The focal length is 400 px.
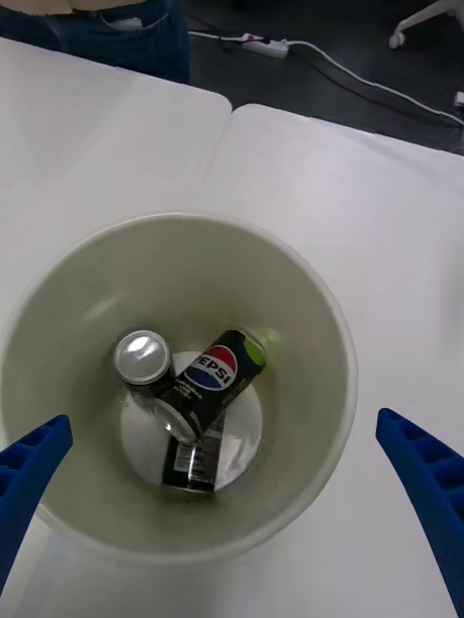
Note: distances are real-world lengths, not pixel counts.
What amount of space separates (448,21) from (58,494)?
2813mm

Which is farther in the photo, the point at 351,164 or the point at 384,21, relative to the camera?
the point at 384,21

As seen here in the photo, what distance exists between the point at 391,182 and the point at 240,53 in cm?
178.5

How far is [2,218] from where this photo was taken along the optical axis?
0.53m

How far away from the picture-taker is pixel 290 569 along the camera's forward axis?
0.38 m

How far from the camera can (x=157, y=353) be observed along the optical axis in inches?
13.33

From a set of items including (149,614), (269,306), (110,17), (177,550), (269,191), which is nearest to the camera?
(177,550)

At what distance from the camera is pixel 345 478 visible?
41.9cm

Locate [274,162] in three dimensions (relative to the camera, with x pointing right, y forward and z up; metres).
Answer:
(0.063, 0.594, 0.220)

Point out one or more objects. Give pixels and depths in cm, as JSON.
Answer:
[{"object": "black Pepsi-labelled plastic bottle", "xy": [218, 373], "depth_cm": 34.7}, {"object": "green bin", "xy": [320, 290], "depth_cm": 24.9}]

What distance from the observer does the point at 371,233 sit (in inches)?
21.66

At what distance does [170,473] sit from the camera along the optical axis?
36.8 cm

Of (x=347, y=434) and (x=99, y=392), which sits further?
(x=99, y=392)

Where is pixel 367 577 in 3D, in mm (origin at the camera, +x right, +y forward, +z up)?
(132, 383, -262)

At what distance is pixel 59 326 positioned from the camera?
269 millimetres

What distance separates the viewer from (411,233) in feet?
1.82

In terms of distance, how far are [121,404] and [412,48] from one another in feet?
7.89

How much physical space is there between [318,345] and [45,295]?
0.18m
